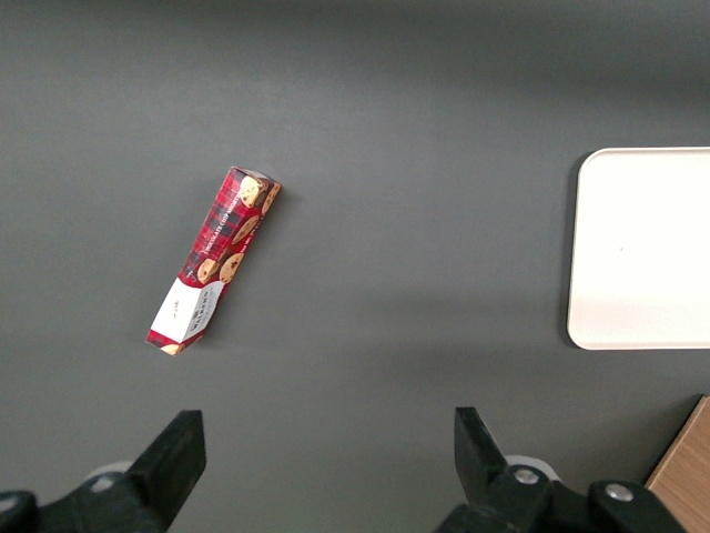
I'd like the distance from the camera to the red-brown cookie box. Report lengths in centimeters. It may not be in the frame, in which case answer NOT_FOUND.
47.3 cm
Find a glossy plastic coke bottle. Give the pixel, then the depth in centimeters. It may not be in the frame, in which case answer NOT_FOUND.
NOT_FOUND
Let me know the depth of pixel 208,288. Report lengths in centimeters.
48.7 cm
